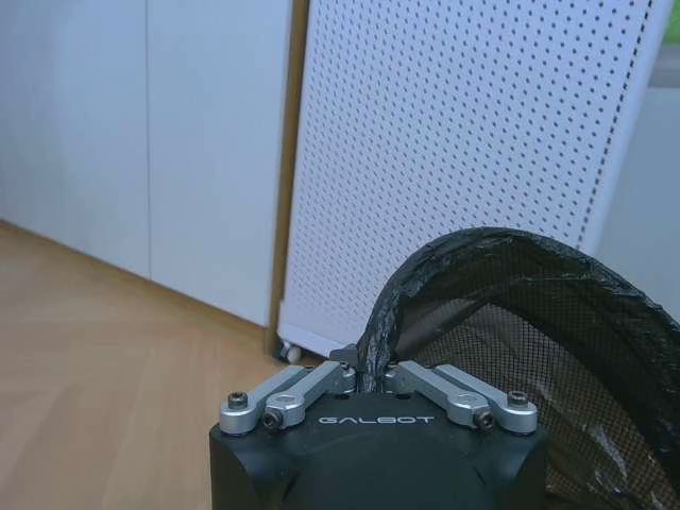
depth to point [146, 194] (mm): 1059
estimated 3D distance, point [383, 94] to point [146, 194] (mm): 674
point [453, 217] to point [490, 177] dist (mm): 85
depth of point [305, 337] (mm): 910
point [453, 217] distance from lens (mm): 695
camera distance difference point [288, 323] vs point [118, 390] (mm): 138
